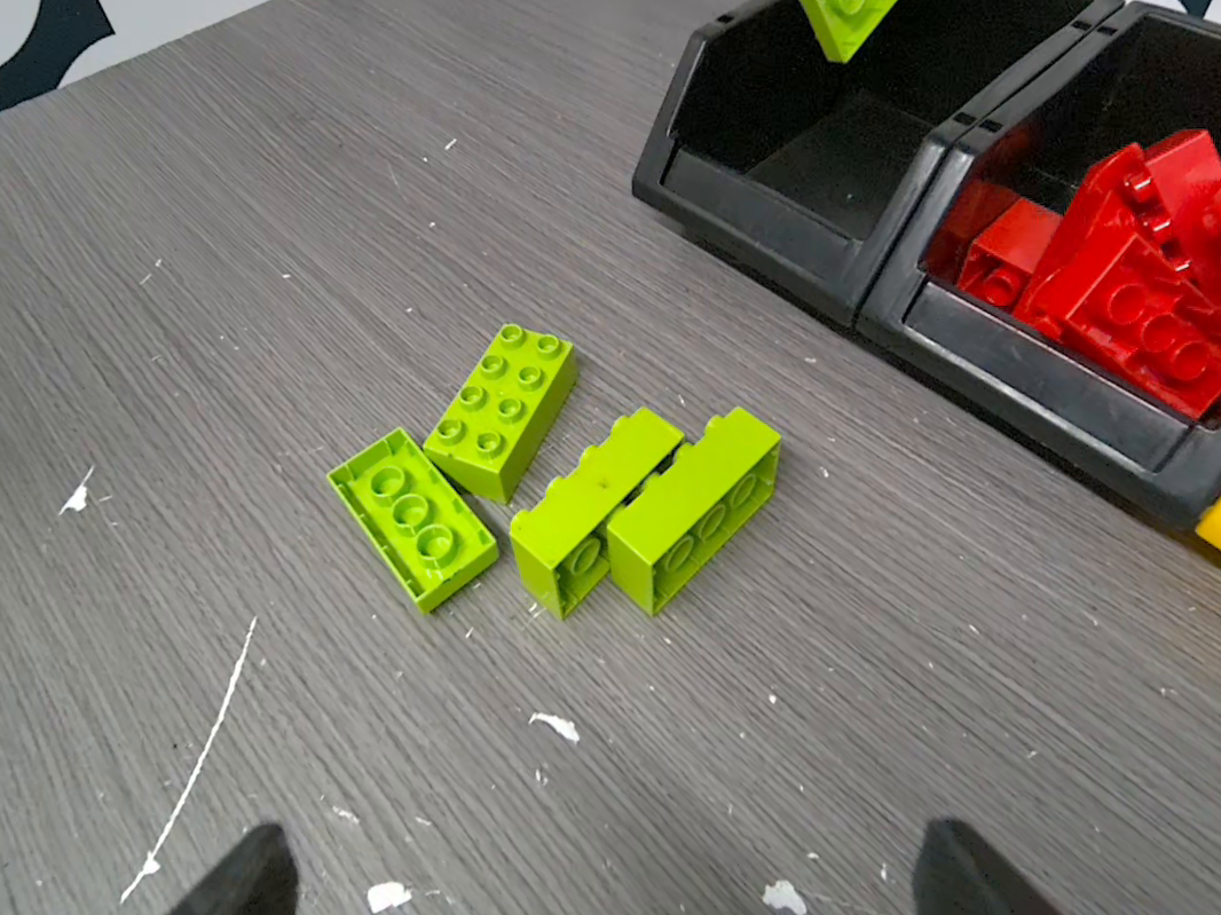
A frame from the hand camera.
If only a small patch of counter is free, is the green lego near (435, 544) the worse one to put there rather than the joined black bin near (1160, 72)? no
If claim one is that the joined black bin near (1160, 72) is narrower than the green lego near (435, 544) and claim two is that the joined black bin near (1160, 72) is wider than the green lego near (435, 544), which is accurate, claim two or claim one? claim two
If the green lego near (435, 544) were pushed sideways until it fit snugly against the green brick near (710, 491), which way would it travel in the photo, left or right? right
